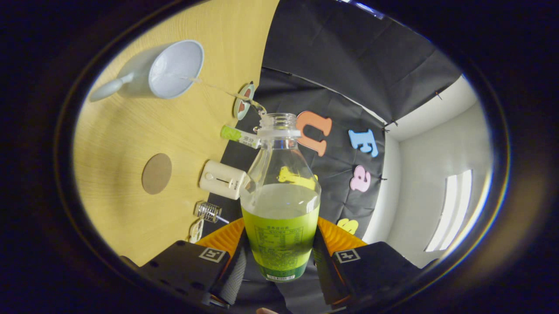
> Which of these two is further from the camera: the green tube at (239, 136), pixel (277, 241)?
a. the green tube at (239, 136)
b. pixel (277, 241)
a
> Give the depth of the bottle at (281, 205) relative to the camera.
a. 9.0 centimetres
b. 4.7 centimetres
a
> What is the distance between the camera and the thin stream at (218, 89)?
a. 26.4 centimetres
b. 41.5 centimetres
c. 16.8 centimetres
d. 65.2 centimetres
b
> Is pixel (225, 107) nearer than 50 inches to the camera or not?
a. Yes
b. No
a
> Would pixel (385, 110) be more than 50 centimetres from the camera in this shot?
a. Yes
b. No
a
